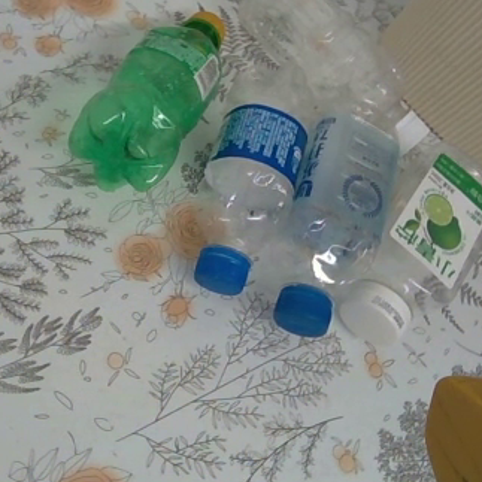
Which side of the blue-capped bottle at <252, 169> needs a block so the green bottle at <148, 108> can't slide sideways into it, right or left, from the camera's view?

Left.

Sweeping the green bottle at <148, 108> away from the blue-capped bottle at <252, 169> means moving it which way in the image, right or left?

Left.

